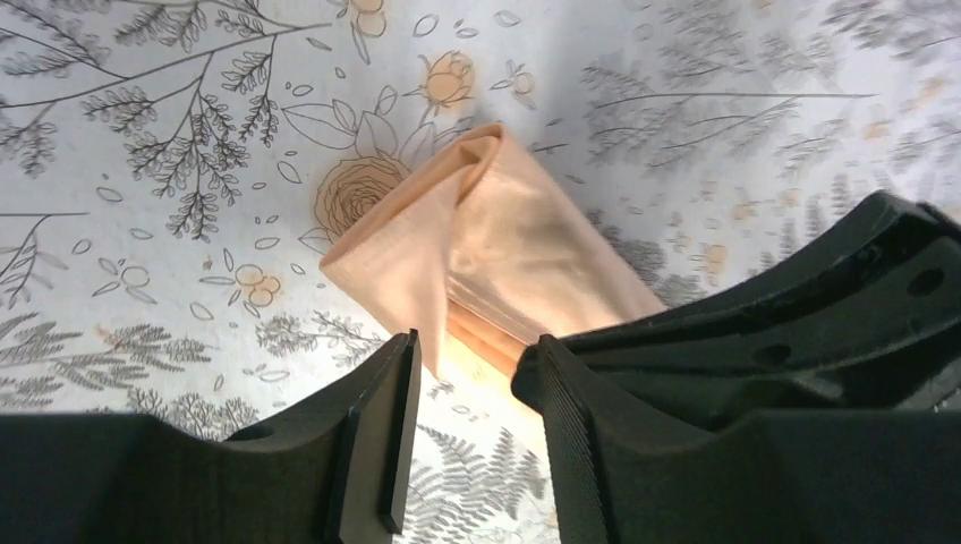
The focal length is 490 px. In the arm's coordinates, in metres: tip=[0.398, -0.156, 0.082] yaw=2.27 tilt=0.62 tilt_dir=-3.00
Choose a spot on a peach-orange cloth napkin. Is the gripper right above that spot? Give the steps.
Peach-orange cloth napkin: at (475, 261)
Where the gripper would land: (440, 291)
Offset right in the image: about 0.016 m
Offset up in the image: about 0.009 m
Image right, in the arm's axes = (cos(yaw), sin(yaw)) = (cos(2.27), sin(2.27)) = (-0.644, 0.765)
Image up, in the arm's axes = (-sin(yaw), cos(yaw)) = (-0.765, -0.644)
Move = offset right * image right + offset up * image up = 0.016 * (-0.644, 0.765) + 0.009 * (-0.765, -0.644) = (-0.017, 0.006) m
New position = tip + move = (0.398, -0.156) + (-0.017, 0.006) = (0.381, -0.150) m
Length of the move = sqrt((-0.017)^2 + 0.006^2) = 0.018 m
Lined up (within 0.02 m)? 0.018 < 0.02, so yes
